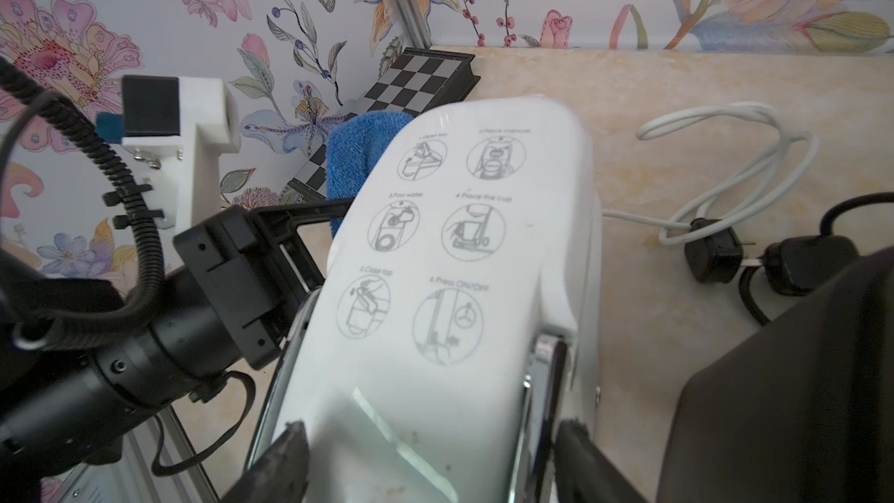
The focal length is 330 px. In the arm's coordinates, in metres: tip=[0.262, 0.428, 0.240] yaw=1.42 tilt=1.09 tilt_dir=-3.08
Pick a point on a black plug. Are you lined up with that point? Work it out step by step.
Black plug: at (715, 254)
Where the gripper would land if it went straight down: (433, 446)
Offset right in the image ≈ 0.164 m
Offset up in the image ≈ 0.136 m
Image right, in the arm's axes = (cos(yaw), sin(yaw)) = (cos(1.42), sin(1.42)) = (0.150, 0.989)
Image up, in the arm's axes = (-sin(yaw), cos(yaw)) = (-0.989, 0.150)
Move = offset right * image right + offset up * image up = 0.164 * (0.150, 0.989) + 0.136 * (-0.989, 0.150) = (-0.110, 0.183) m
New position = tip + move = (0.262, 0.428) + (-0.110, 0.183) = (0.152, 0.611) m
Length of the move = sqrt((-0.110)^2 + 0.183^2) = 0.214 m
Lined up (within 0.02 m)? 0.214 >= 0.02, so no
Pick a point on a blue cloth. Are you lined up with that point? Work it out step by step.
Blue cloth: at (360, 138)
Where the gripper would land if it went straight down: (433, 446)
Offset right in the image ≈ -0.046 m
Offset up in the image ≈ 0.149 m
Image right, in the arm's axes = (cos(yaw), sin(yaw)) = (cos(1.42), sin(1.42)) = (0.150, 0.989)
Image up, in the arm's axes = (-sin(yaw), cos(yaw)) = (-0.989, 0.150)
Move = offset right * image right + offset up * image up = -0.046 * (0.150, 0.989) + 0.149 * (-0.989, 0.150) = (-0.154, -0.023) m
New position = tip + move = (0.262, 0.428) + (-0.154, -0.023) = (0.108, 0.405) m
Length of the move = sqrt((-0.154)^2 + (-0.023)^2) = 0.156 m
Lined up (within 0.02 m)? 0.156 >= 0.02, so no
